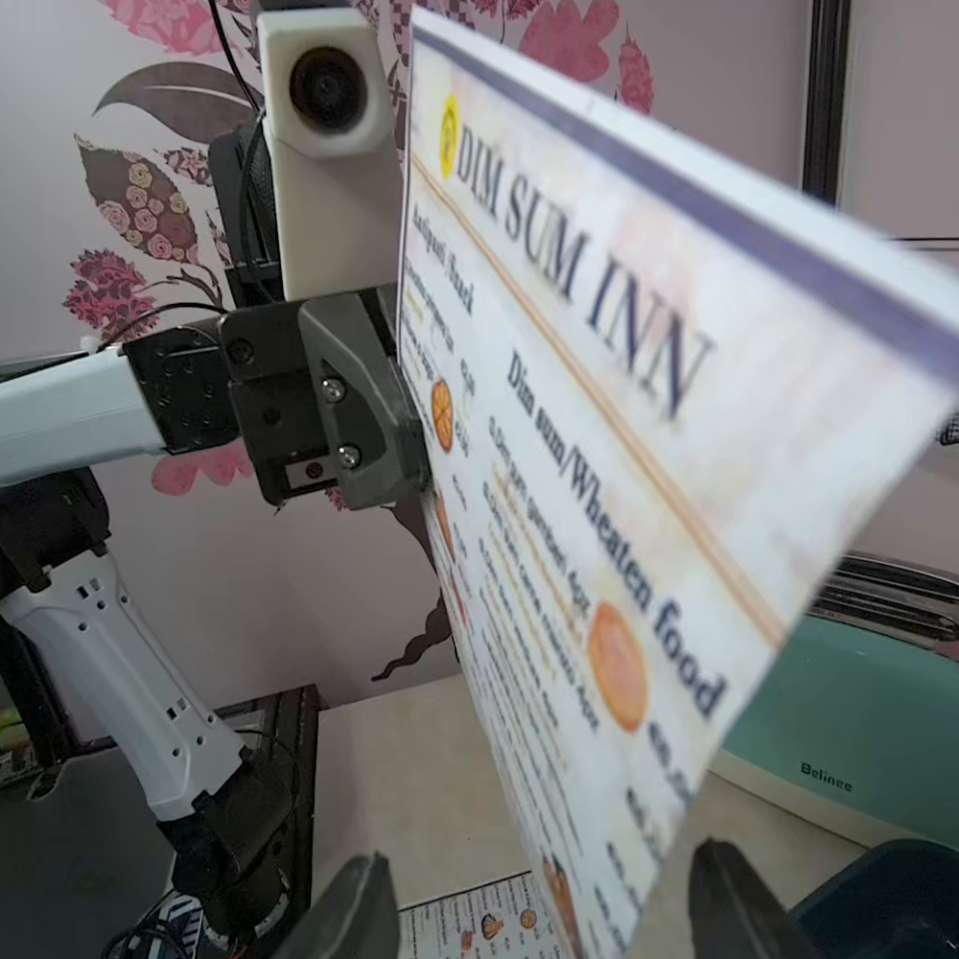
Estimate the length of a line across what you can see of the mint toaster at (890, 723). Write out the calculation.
Real size ≈ 24.1 cm
Opposite edges: (841, 835), (956, 575)
Apparent size = √((956 − 841)² + (835 − 575)²) = 284 px
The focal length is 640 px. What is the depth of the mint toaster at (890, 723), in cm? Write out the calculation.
Depth = focal length × real size ÷ apparent size = 640 × 24.1 ÷ 284 = 54.3 cm
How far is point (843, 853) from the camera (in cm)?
57.4
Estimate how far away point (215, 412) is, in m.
0.32
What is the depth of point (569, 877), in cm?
10.8
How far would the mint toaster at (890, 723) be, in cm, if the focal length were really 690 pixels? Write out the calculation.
Depth = focal length × real size ÷ apparent size = 690 × 24.1 ÷ 284 = 58.6 cm
